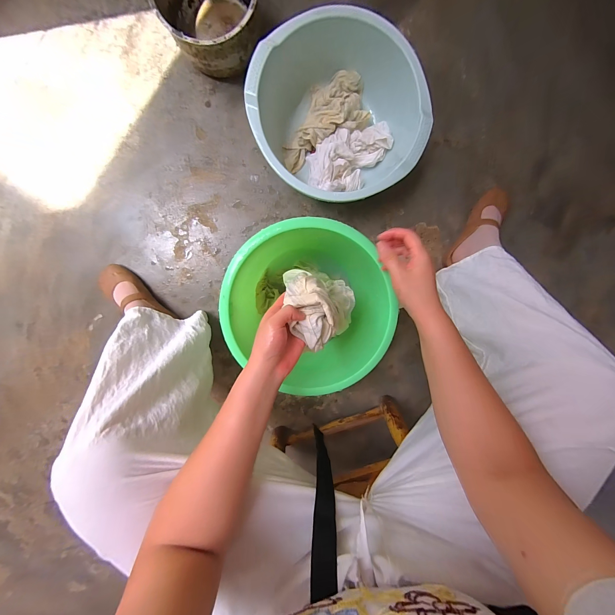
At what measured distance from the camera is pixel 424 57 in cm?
66.1

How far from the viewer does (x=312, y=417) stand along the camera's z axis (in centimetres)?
80.0

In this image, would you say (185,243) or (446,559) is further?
(185,243)

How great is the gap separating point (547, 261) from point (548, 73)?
0.469 metres

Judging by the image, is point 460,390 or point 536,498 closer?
point 536,498

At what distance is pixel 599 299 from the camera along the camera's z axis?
0.772 metres

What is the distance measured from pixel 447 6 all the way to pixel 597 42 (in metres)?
0.374

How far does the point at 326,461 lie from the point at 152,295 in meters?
0.587

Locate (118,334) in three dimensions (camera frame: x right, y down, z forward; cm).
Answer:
(-38.4, 5.5, 54.3)

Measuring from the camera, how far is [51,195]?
2.220 feet

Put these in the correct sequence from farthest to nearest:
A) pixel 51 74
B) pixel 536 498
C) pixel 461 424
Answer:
pixel 51 74 → pixel 461 424 → pixel 536 498

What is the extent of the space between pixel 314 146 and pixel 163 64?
41.4cm

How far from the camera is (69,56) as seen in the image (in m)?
0.642

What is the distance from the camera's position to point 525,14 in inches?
25.04

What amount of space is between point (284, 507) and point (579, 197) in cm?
100.7

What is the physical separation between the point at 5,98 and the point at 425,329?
1.091 metres

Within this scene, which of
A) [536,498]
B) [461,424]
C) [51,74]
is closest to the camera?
[536,498]

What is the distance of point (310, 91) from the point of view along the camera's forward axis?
0.645 metres

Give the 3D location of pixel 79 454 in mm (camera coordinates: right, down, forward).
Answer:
(-269, 173, 316)

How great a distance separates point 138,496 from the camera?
31.6cm

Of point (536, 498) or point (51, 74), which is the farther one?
point (51, 74)

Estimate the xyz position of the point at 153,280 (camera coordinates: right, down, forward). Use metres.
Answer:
(-0.410, -0.073, 0.714)

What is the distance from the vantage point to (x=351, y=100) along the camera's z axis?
63.8cm
